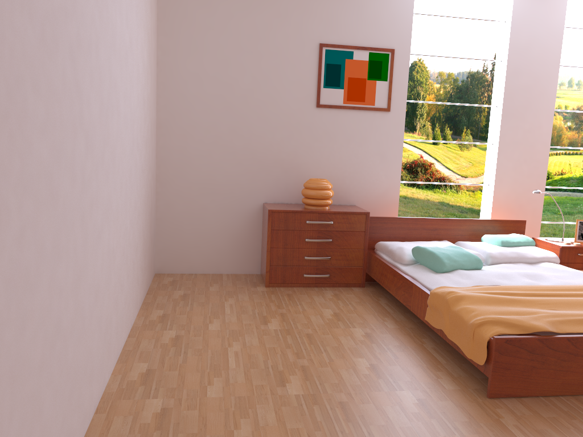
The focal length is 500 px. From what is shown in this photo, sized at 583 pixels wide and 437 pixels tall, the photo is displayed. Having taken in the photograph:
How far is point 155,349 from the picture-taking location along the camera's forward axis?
2.72m

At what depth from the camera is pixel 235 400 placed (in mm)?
2221

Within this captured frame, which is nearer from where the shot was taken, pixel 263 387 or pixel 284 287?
pixel 263 387

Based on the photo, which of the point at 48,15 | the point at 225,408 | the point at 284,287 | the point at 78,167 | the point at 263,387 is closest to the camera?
the point at 48,15

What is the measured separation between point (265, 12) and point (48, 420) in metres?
3.46

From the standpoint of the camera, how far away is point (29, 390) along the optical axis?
1.30 metres

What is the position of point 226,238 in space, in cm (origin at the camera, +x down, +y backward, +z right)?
(17, -428, -55)

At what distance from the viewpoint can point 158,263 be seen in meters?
4.23

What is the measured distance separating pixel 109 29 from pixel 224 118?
195 cm

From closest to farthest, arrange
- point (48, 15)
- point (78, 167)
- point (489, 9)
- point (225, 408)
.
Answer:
point (48, 15) → point (78, 167) → point (225, 408) → point (489, 9)

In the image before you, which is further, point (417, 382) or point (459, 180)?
point (459, 180)

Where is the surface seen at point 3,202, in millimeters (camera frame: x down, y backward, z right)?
(-36, -1118, -637)

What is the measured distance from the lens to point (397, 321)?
10.9 feet

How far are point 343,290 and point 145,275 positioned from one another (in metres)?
1.51

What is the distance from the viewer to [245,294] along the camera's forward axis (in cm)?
377

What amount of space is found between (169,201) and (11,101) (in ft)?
9.98

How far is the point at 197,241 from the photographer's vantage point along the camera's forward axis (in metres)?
4.25

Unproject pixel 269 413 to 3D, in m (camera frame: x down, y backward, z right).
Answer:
(0.82, -2.12, -0.09)

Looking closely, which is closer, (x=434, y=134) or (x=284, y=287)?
(x=284, y=287)

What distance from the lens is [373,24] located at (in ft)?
13.8

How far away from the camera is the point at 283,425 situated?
6.69 feet

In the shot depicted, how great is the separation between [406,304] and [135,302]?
1743 mm

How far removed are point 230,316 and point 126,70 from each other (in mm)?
1621
